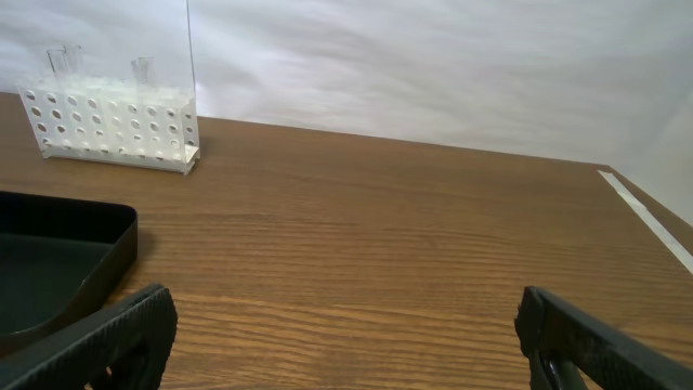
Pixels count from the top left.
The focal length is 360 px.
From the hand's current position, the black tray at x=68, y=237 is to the left.
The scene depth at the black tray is 12.8 inches.
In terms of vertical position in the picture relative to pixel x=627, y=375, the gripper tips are further up.
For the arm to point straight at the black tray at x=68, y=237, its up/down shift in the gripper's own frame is 4.4 inches down.
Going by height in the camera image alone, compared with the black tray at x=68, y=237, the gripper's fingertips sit lower.
